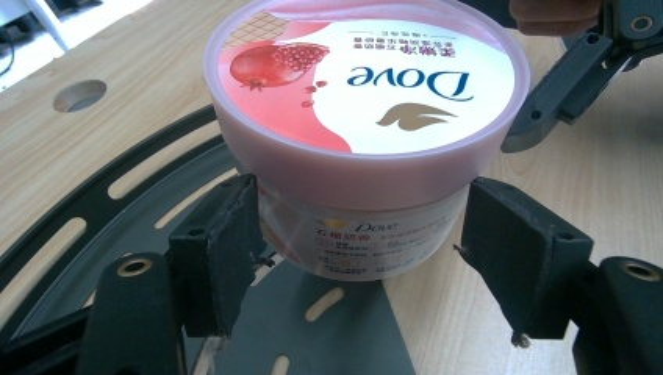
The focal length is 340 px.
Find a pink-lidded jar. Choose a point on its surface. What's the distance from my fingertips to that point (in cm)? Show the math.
Where the fingertips would meet: at (360, 210), depth ≈ 11.4 cm
Pink-lidded jar: at (369, 89), depth ≈ 8.2 cm
Ahead = object depth - fingertip depth = 8.2 - 11.4 = -3.2 cm
Right of the fingertips ≈ 0.0 cm
Down from the fingertips ≈ -3.1 cm
Straight-line distance = √(ahead² + right² + down²) = √((-3.2)² + 0.0² + (-3.1)²) = 4.5 cm
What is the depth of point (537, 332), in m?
0.073
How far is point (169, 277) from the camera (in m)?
0.066
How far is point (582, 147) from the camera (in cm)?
24.8
